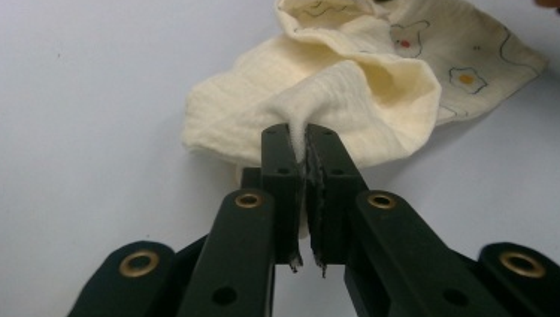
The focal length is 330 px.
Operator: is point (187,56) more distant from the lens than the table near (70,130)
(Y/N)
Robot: Y.
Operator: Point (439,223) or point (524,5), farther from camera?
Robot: point (524,5)
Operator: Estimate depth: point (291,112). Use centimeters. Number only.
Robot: 12.2
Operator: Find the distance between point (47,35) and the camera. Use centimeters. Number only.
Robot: 25.7
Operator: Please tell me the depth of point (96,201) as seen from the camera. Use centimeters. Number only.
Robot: 18.2
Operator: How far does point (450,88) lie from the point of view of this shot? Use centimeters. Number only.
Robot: 23.7
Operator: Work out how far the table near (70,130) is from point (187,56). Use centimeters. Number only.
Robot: 9.8
